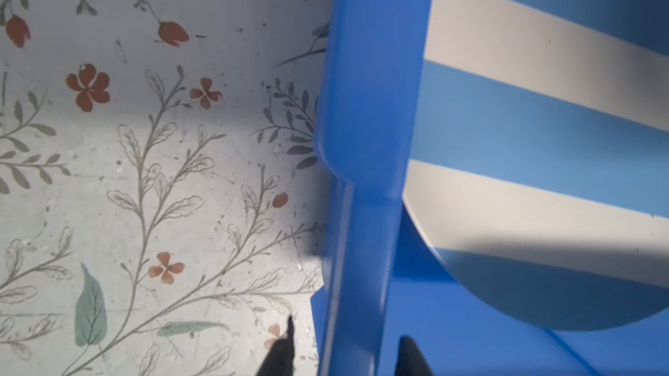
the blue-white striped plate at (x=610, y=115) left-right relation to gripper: right
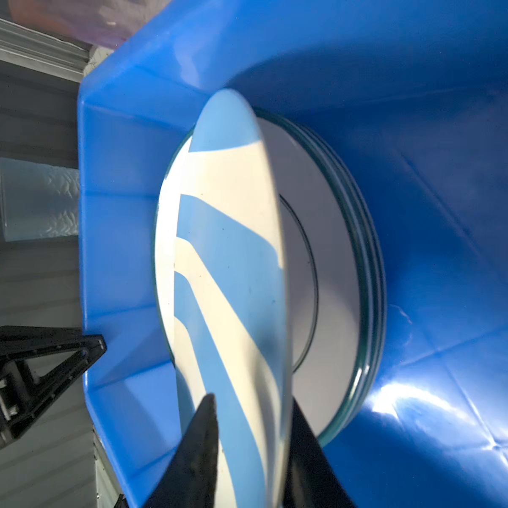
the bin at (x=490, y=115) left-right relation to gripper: right
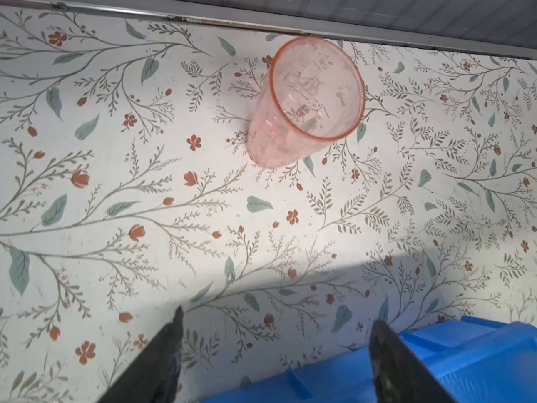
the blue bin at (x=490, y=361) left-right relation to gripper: right
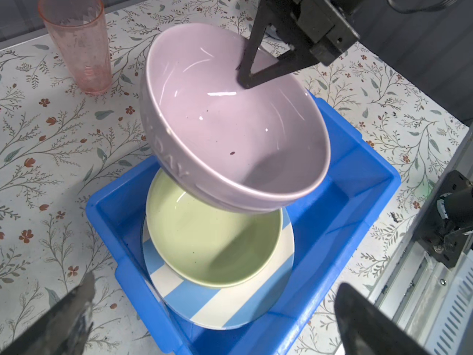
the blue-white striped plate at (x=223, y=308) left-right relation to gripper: right
